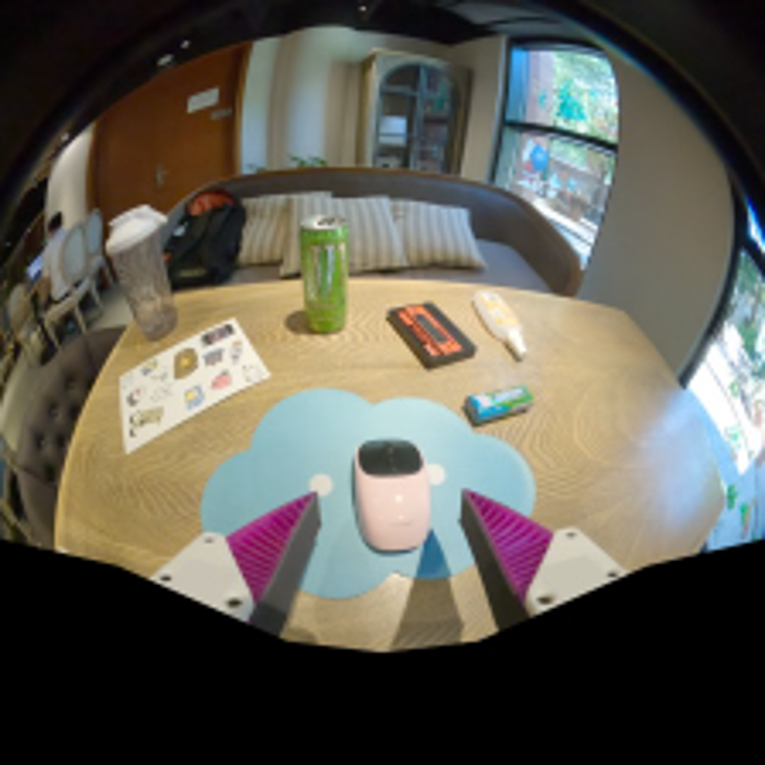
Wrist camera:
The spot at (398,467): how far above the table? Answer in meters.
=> approx. 0.035 m
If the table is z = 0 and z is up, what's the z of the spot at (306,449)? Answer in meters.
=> approx. 0.000 m
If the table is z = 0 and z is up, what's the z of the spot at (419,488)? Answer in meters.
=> approx. 0.037 m
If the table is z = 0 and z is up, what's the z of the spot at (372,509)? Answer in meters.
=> approx. 0.033 m
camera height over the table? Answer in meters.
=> approx. 0.256 m
